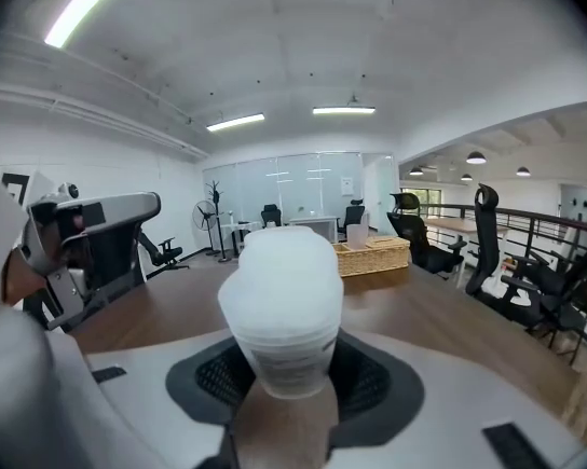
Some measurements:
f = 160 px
Operator: I need to know which of the spot at pixel (276, 207) and the spot at pixel (406, 228) is farther from the camera.
Robot: Probably the spot at pixel (276, 207).
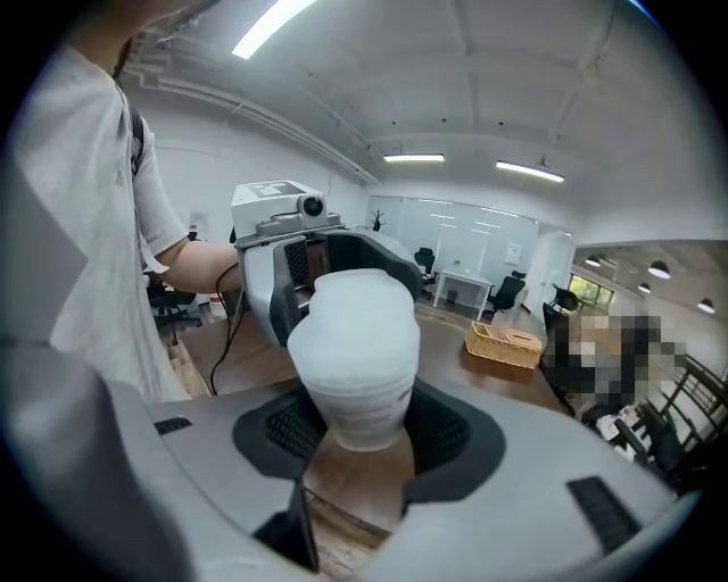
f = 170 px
Operator: I need to know which of the spot at pixel (501, 260) and the spot at pixel (415, 217) is farther from the camera.
Robot: Probably the spot at pixel (415, 217).
